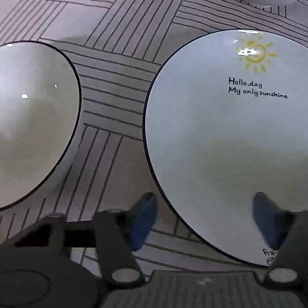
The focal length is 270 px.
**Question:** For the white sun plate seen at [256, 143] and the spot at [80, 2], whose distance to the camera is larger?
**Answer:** spot at [80, 2]

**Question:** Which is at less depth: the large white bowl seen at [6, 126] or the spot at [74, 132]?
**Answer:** spot at [74, 132]

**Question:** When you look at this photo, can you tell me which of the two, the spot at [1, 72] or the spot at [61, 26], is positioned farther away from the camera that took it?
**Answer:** spot at [61, 26]

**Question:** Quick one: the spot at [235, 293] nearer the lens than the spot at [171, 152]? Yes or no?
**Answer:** yes

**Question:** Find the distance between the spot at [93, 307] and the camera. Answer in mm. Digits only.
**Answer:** 53

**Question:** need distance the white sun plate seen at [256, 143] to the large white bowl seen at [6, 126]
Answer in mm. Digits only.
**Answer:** 210

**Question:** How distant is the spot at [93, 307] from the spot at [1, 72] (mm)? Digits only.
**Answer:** 188

